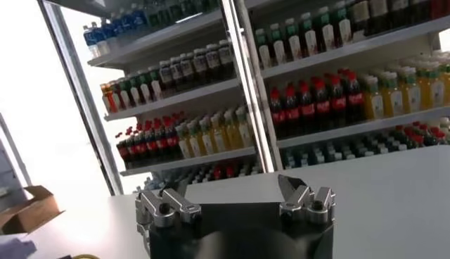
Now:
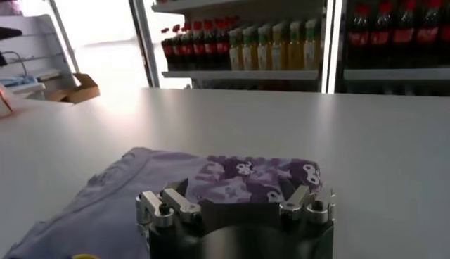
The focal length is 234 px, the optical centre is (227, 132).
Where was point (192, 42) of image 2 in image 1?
[144, 141]
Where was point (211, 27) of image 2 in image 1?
[160, 126]
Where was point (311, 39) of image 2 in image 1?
[244, 122]
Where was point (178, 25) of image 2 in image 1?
[130, 128]
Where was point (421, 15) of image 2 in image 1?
[314, 93]
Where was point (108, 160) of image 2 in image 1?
out of view
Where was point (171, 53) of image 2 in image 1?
[127, 153]
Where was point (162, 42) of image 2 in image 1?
[117, 145]
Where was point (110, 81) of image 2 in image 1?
[67, 187]
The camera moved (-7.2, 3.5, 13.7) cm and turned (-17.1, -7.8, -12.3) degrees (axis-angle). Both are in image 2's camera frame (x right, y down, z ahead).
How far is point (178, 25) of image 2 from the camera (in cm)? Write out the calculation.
In image 1: (130, 128)
Lens distortion: small
Corrected for the turn = (130, 128) rotated by (17.1, 7.8, 12.3) degrees = (171, 40)
Disparity in y = 40 - 25 = 15 px
Pixels from centre = 40 - 132 = -92 px
Depth = (focal length × move down - pixels from centre × move ahead) / disparity = (234 × 3.5 - (-92) × 13.7) / 15 = (819 - (-1260.4)) / 15 = 2079.4 / 15 = 138.6 cm
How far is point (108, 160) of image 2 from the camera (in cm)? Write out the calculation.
In image 1: out of view, so can't triangulate
Depth by eye ≈ 39.4 cm
